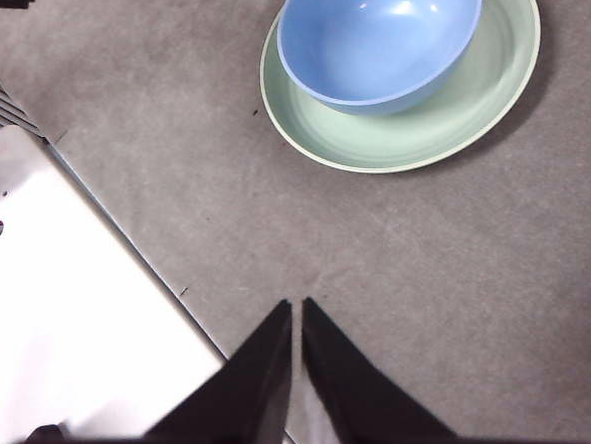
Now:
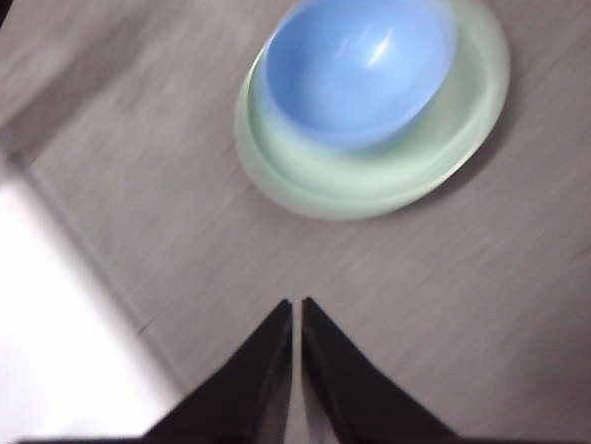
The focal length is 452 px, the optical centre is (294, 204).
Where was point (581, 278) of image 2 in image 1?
out of view
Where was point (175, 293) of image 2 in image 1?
[206, 264]
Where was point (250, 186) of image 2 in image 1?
[276, 153]
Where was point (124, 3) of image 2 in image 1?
out of view
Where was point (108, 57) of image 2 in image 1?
[123, 33]
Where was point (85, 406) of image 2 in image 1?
[125, 378]
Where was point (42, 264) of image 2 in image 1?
[74, 242]
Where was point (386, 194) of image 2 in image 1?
[419, 150]
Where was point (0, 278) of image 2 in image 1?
[34, 258]
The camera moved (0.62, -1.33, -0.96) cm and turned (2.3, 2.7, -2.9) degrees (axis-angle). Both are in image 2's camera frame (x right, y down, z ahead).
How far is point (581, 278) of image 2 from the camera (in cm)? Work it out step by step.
Match in image 1: out of view, so can't triangulate
Depth by eye ~ 29.0 cm
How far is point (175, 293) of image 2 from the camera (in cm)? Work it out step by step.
Match in image 1: (206, 264)
Lens distortion: small
With the camera's turn undone = (206, 264) rotated by (-2.3, -2.7, 2.9) degrees = (180, 278)
Parallax in y = 278 - 293 = -15 px
Pixels from centre = 278 - 204 = 74 px
Depth = (focal length * move down - pixels from centre * move ahead) / parallax = (452 * (-1.33) - 74 * (-0.96)) / (-15) = (-601.16 - (-71.04)) / (-15) = -530.12 / (-15) = 35.3 cm
